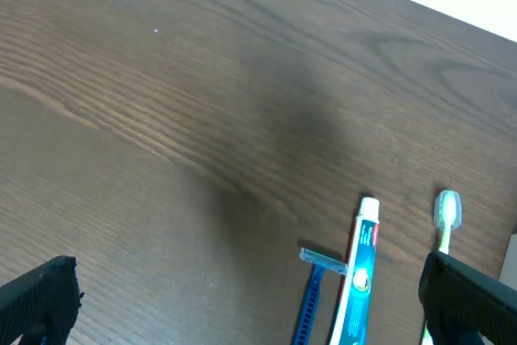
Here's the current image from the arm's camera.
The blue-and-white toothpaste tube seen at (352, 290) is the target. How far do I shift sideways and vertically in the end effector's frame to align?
right 9.5 cm / down 17.5 cm

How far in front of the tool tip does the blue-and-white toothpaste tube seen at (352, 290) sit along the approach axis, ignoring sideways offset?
~15.3 cm

